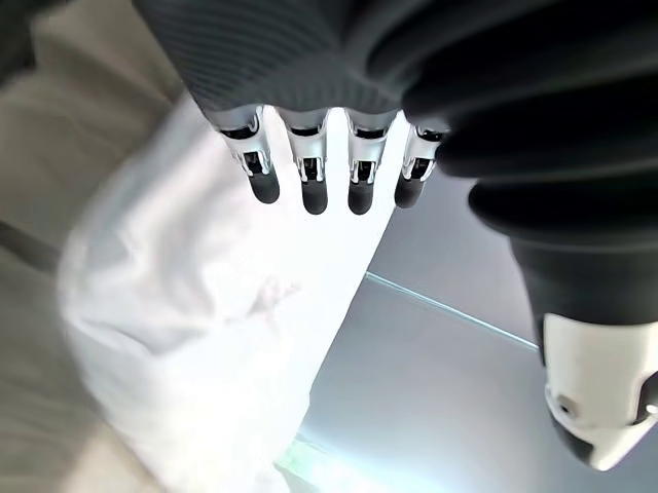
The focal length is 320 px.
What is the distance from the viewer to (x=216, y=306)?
0.295 metres

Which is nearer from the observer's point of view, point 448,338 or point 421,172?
point 421,172

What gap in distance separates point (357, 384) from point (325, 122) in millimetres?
1067

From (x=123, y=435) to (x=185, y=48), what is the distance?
12.90 inches

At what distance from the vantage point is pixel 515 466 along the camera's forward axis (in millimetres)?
1091

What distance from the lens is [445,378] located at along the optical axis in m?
1.092

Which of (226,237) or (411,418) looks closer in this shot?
(226,237)

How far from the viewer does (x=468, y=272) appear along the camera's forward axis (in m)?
1.099

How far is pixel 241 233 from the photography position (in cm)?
29.9

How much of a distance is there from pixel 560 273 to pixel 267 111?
30.1cm

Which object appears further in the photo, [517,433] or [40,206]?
[517,433]

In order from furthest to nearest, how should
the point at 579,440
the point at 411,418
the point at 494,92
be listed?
the point at 411,418 > the point at 579,440 > the point at 494,92

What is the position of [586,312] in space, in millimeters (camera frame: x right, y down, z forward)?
(66, 13, 86)

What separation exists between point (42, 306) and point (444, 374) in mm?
1077

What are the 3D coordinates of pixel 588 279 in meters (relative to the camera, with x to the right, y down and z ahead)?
(0.061, 0.004, 0.078)

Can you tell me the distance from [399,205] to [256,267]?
0.659ft

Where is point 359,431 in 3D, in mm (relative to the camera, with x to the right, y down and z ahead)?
(77, 554, 1069)

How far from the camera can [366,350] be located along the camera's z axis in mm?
1089

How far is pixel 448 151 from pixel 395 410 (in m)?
1.146

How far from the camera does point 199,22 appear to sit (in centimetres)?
6.2

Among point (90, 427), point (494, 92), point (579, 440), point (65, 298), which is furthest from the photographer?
point (90, 427)

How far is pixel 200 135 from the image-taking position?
272 millimetres

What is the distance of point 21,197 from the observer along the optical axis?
0.952ft
